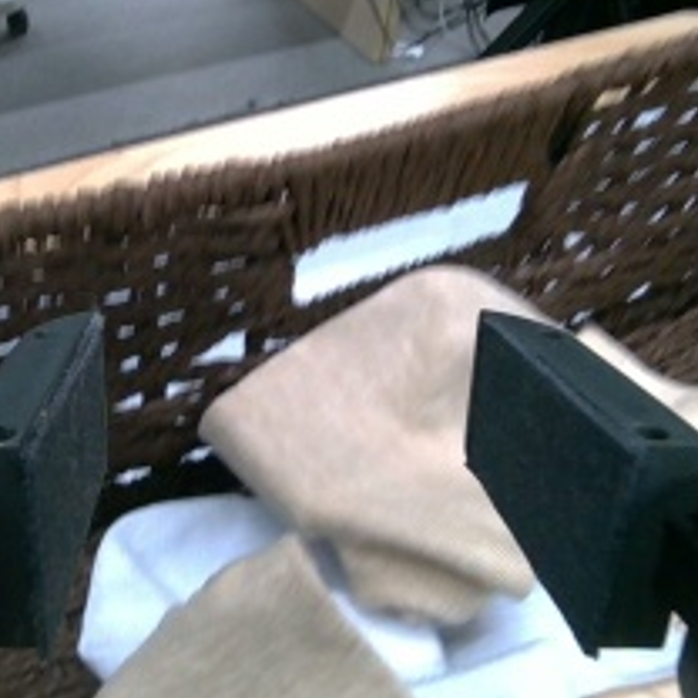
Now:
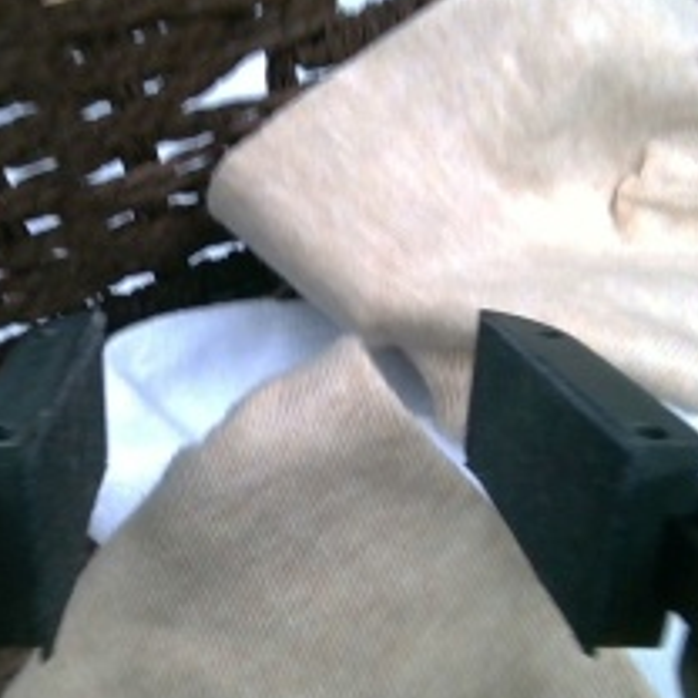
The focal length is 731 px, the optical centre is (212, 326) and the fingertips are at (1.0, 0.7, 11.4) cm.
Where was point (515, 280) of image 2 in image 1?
[405, 497]
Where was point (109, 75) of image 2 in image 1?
[141, 345]
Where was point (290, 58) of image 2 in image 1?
[261, 336]
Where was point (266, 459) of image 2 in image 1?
[231, 616]
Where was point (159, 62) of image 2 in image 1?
[175, 337]
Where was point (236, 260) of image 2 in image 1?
[212, 463]
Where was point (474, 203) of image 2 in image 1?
[382, 440]
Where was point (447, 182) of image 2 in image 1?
[364, 426]
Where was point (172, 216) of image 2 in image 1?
[171, 434]
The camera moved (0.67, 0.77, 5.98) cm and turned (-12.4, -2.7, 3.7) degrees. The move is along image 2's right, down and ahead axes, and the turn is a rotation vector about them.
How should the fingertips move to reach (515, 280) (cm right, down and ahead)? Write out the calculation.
Match in image 1: (405, 497)
Lens distortion: small
Corrected for the turn = (405, 497) rotated by (12.4, 2.7, -3.7) degrees = (443, 323)
Shift in x = 443 - 515 = -72 px
Pixels from centre = 443 - 212 = 231 px
Depth = (focal length · move right - pixels from centre · move ahead) / shift = (731 · 0.67 - 231 · 5.98) / (-72) = (489.77 - 1381.38) / (-72) = -891.61 / (-72) = 12.4 cm
Right of the camera = (x - centre x) · depth / focal length = (515 - 212) · 12.4 / 731 = 5.1 cm
Down from the camera = (y - centre y) · depth / focal length = (280 - 326) · 12.4 / 731 = -0.8 cm
Offset = (right, down, depth) - fingertips = (5.1, -0.8, 12.4) - (1.0, 0.7, 11.4) = (4.1, -1.5, 1.0) cm
Between the fingers? maybe
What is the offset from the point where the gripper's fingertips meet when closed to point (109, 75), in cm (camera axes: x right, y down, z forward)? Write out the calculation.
Match in image 1: (141, 345)
Lens distortion: small
Corrected for the turn = (141, 345) rotated by (12.4, 2.7, -3.7) degrees = (171, 189)
Shift in y = 189 - 75 = 114 px
Pixels from centre = 189 - 326 = -137 px
Depth = (focal length · move down - pixels from centre · move ahead) / shift = (731 · 0.77 - (-137) · 5.98) / 114 = (562.87 - (-819.26)) / 114 = 1382.13 / 114 = 12.1 cm
Right of the camera = (x - centre x) · depth / focal length = (109 - 212) · 12.1 / 731 = -1.7 cm
Down from the camera = (y - centre y) · depth / focal length = (75 - 326) · 12.1 / 731 = -4.2 cm
Offset = (right, down, depth) - fingertips = (-1.7, -4.2, 12.1) - (1.0, 0.7, 11.4) = (-2.7, -4.9, 0.7) cm
Between the fingers? no
